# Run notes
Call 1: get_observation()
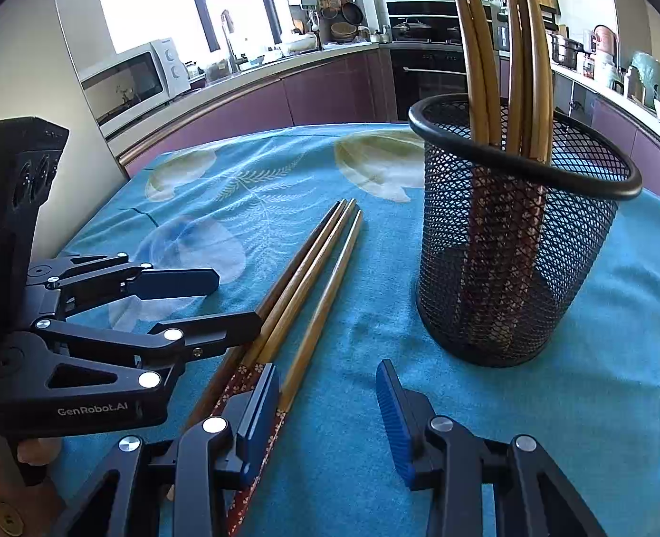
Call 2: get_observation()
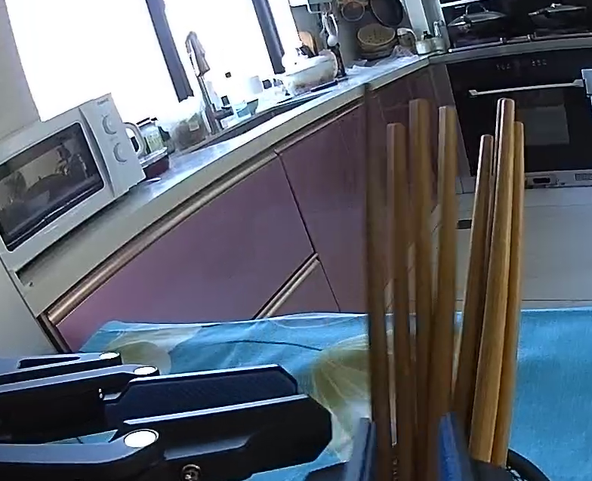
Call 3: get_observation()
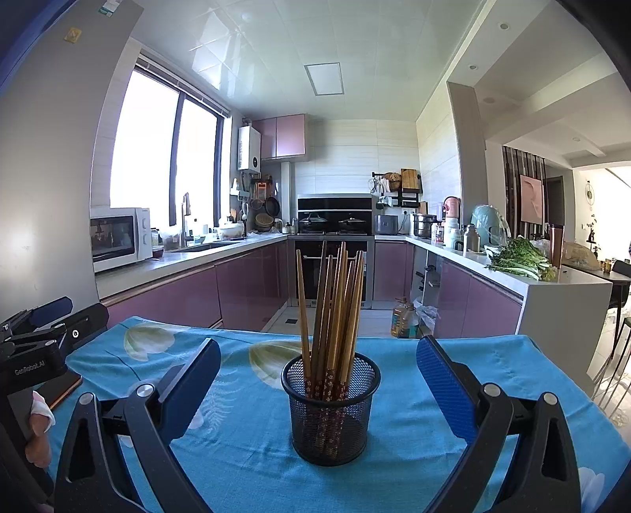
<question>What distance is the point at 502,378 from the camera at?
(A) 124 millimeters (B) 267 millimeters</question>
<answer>(B) 267 millimeters</answer>
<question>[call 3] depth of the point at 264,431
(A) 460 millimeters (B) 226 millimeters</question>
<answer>(B) 226 millimeters</answer>
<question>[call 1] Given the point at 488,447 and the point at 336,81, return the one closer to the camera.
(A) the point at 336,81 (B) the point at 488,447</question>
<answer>(B) the point at 488,447</answer>
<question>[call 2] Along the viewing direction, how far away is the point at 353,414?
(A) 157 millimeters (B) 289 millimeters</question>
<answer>(B) 289 millimeters</answer>
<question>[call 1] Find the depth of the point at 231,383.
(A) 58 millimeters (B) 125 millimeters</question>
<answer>(B) 125 millimeters</answer>
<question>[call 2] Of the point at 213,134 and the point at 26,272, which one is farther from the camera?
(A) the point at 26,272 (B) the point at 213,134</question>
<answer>(B) the point at 213,134</answer>
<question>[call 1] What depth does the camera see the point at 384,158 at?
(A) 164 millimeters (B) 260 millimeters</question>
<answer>(B) 260 millimeters</answer>
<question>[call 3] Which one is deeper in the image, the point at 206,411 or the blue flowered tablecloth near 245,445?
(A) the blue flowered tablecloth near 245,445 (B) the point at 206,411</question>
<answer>(B) the point at 206,411</answer>
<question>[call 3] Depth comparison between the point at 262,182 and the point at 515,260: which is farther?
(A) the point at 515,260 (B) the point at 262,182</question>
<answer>(B) the point at 262,182</answer>
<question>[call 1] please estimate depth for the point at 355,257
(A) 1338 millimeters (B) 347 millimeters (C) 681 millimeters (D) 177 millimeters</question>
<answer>(D) 177 millimeters</answer>
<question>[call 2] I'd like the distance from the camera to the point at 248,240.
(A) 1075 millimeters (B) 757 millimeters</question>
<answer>(A) 1075 millimeters</answer>
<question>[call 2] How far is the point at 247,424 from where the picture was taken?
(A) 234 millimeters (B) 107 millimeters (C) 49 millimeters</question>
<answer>(B) 107 millimeters</answer>
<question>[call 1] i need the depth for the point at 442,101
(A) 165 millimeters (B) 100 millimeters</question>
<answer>(B) 100 millimeters</answer>
